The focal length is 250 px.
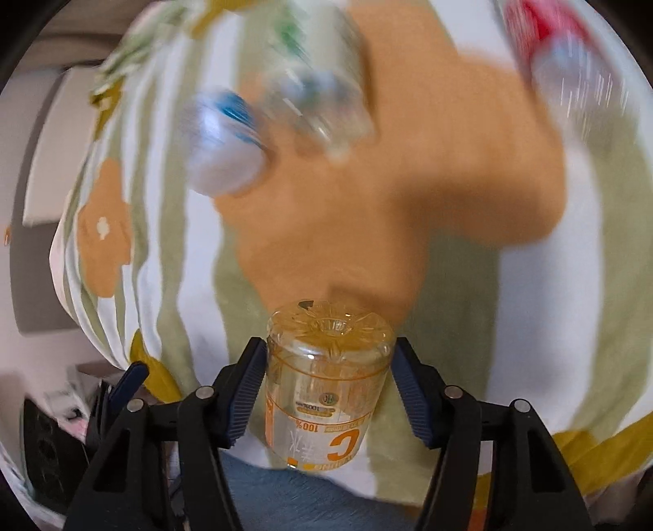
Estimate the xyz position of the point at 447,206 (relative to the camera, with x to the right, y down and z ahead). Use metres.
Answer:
(0.064, -0.039, 0.120)

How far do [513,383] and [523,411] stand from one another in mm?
63

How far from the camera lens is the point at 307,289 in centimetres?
16.7

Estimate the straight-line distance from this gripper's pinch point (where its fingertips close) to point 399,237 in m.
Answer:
0.07

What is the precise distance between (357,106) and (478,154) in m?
0.08

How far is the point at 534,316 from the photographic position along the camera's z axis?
0.10 metres

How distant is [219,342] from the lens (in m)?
0.22

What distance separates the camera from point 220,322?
0.21 m

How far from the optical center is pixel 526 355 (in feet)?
0.33

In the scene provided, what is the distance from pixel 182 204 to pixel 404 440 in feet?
1.00

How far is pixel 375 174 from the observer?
13.7 centimetres

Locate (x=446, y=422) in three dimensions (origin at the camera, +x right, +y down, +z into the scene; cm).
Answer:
(3.7, 4.5, 6.3)

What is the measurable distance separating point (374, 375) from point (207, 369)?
0.21m

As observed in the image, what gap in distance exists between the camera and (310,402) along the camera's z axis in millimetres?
97

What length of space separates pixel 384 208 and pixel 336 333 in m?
0.08

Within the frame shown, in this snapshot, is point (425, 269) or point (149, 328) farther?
point (149, 328)

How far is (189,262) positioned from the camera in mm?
236

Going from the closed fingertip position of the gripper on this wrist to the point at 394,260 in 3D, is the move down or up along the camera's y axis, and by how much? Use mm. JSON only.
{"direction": "up", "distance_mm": 47}

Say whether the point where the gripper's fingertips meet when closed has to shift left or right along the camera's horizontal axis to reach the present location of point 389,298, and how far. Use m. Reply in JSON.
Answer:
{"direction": "right", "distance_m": 0.034}

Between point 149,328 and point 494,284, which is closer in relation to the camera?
point 494,284

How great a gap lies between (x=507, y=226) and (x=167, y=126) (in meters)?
0.41

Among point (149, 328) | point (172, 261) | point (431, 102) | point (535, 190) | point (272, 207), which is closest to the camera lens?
point (535, 190)

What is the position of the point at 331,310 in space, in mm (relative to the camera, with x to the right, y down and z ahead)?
(2, 16, 125)

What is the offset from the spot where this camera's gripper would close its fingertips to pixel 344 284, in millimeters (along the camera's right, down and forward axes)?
(9, -33, 24)

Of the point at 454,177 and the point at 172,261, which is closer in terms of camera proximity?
the point at 454,177

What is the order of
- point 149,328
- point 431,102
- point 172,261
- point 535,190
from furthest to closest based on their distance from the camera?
point 149,328, point 172,261, point 431,102, point 535,190

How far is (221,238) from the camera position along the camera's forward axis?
205 mm
